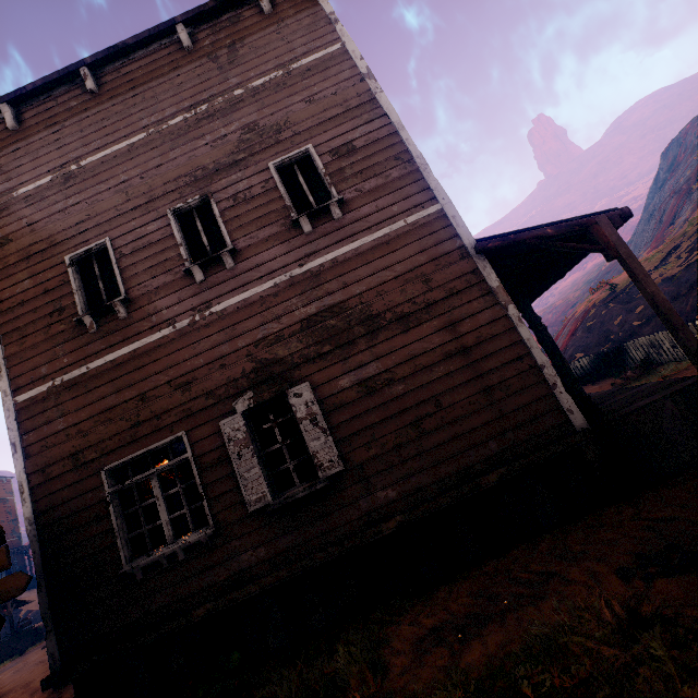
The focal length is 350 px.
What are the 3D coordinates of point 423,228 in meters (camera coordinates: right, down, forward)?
(1.23, -1.98, 5.72)

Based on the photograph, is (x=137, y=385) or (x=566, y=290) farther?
(x=566, y=290)

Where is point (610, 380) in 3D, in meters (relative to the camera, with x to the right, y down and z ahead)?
(10.13, 1.21, 13.53)

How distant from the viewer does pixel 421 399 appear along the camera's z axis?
511 cm

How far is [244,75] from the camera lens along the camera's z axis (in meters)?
6.82

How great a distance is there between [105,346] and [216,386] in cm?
212

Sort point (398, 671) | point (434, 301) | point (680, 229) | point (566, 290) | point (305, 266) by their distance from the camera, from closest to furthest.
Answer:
point (398, 671) → point (434, 301) → point (305, 266) → point (680, 229) → point (566, 290)

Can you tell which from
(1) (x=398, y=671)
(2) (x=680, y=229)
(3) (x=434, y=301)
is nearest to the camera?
(1) (x=398, y=671)

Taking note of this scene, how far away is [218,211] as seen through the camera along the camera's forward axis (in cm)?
618

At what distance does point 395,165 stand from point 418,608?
654 centimetres

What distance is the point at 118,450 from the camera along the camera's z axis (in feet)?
17.7

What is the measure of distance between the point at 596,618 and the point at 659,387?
4322 millimetres

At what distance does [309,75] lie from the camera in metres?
6.65

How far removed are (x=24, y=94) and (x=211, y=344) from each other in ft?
22.4

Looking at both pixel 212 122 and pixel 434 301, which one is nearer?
pixel 434 301

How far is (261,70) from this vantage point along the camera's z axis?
268 inches

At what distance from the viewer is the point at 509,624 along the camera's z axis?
10.6 ft

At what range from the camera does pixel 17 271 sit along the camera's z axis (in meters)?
6.33

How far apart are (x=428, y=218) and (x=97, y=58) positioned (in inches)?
294

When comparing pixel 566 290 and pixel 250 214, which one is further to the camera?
pixel 566 290

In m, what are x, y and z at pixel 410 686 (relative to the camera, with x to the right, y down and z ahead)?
(0.53, 2.93, 3.03)

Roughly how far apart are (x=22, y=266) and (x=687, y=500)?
1053cm

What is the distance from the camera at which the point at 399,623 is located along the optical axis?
4.02m
